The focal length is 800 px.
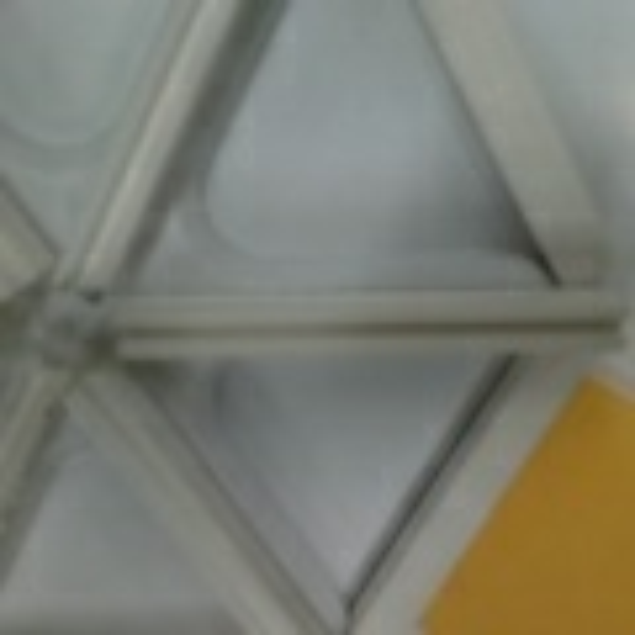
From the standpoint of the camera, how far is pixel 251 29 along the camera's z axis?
0.420 feet

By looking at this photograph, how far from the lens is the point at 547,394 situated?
0.146 metres

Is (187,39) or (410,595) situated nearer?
(187,39)

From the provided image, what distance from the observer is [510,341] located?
0.132 metres

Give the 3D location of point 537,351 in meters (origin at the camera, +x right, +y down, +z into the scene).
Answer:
(0.032, 0.002, 0.133)

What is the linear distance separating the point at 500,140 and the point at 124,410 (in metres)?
0.077

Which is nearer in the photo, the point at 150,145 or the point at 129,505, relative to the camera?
the point at 150,145

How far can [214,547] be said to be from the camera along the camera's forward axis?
0.471ft

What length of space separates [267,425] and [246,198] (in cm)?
4.5

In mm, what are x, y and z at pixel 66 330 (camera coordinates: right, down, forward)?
(-46, -2, 133)

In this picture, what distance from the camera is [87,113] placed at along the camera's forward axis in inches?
5.19

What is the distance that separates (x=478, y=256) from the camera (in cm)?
14.1

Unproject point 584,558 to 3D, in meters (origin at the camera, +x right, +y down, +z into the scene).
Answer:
(0.048, 0.043, 0.159)

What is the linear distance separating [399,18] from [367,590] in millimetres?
108

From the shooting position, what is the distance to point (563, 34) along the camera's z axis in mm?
133

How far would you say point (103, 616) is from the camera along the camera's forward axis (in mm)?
169

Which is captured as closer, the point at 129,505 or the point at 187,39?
the point at 187,39

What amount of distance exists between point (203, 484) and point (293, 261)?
4.4 centimetres

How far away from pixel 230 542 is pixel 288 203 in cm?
6.2

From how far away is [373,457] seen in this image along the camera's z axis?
15.8 cm
